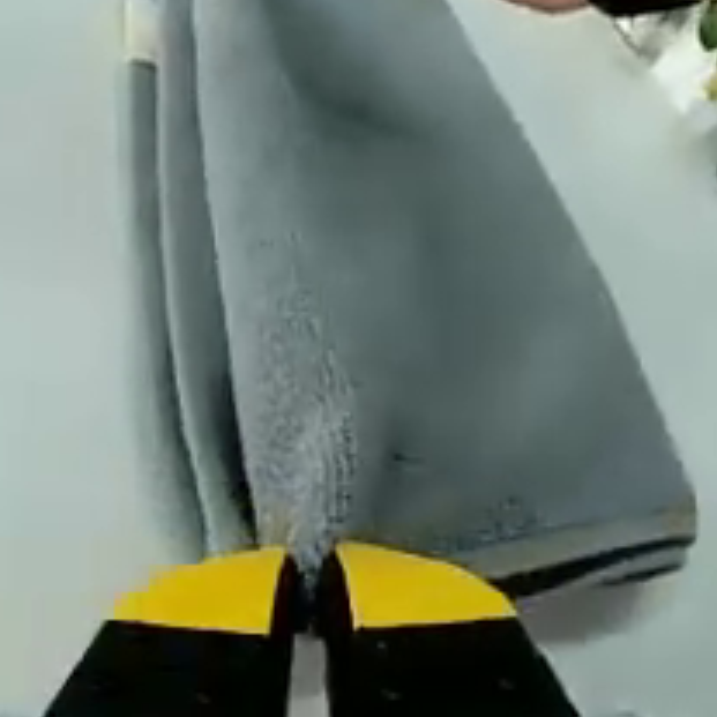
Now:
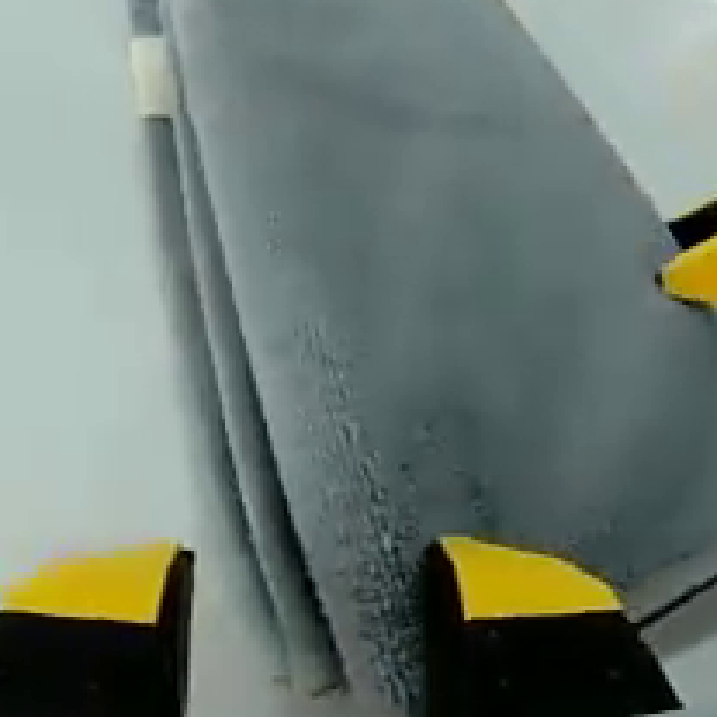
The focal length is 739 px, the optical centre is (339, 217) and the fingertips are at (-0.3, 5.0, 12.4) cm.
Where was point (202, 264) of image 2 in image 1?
[170, 213]
